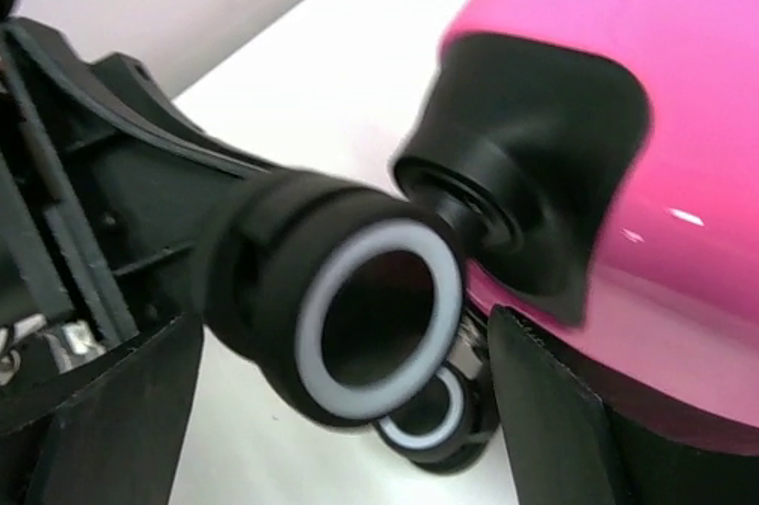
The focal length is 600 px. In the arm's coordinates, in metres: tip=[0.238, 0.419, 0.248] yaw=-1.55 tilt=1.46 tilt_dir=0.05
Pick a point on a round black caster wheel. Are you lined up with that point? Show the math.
Round black caster wheel: at (329, 281)
Where the gripper would land if lowered straight down: (344, 321)
Gap right in the image ≈ 0.005 m, ignoring height (the point only appears left of the landing spot because of the viewpoint)
Gap up in the image ≈ -0.003 m
Image right, in the arm's axes = (cos(yaw), sin(yaw)) = (cos(-1.55), sin(-1.55)) = (0.021, -1.000)
Image up, in the arm's axes = (-sin(yaw), cos(yaw)) = (1.000, 0.021)
Move = gap right * image right + gap up * image up = 0.005 * (0.021, -1.000) + (-0.003) * (1.000, 0.021) = (-0.003, -0.005) m
New position = tip + move = (0.238, 0.419) + (-0.003, -0.005) = (0.235, 0.414) m
Distance to move = sqrt((-0.003)^2 + (-0.005)^2) = 0.006 m
Lined up (within 0.02 m)? 0.006 < 0.02, so yes
